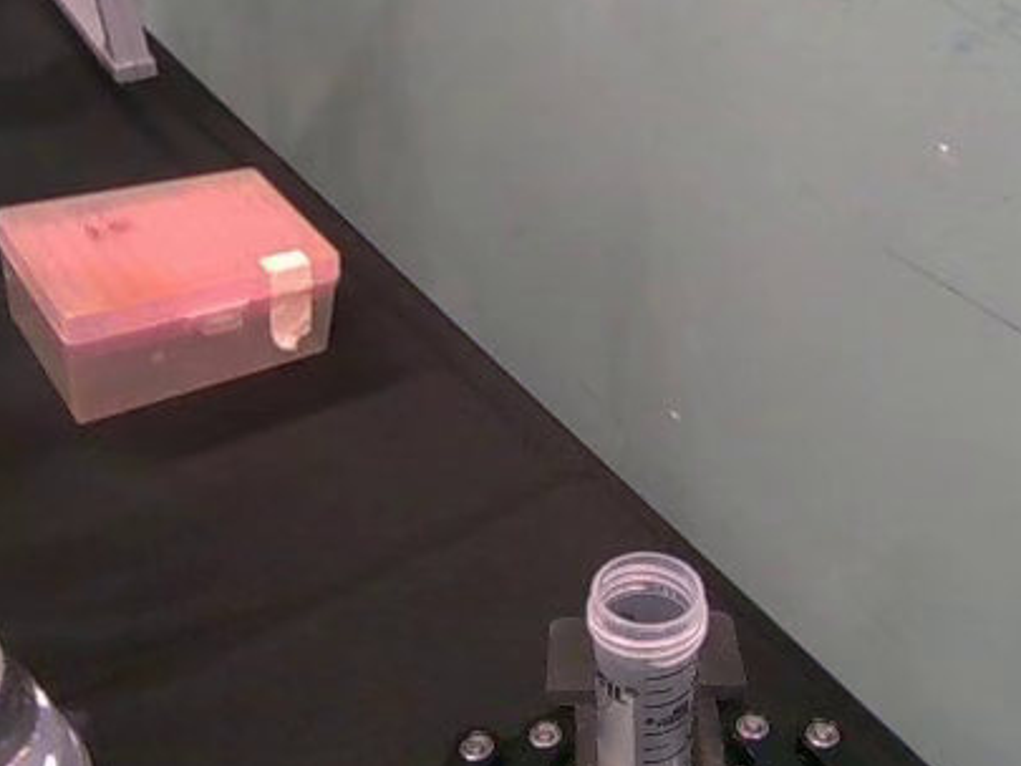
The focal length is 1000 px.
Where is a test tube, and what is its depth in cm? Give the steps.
Location: (646, 598)
Endpoints: (598, 700), (692, 700)
Apparent span = 692 - 598 = 94 px
Real span ≈ 1.4 cm
Distance from the camera = focal length * real span / apparent span = 1000 * 1.4 / 94 = 14.9 cm
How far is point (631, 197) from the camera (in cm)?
88.3
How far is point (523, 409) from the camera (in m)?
0.462
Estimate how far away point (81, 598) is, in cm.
33.7
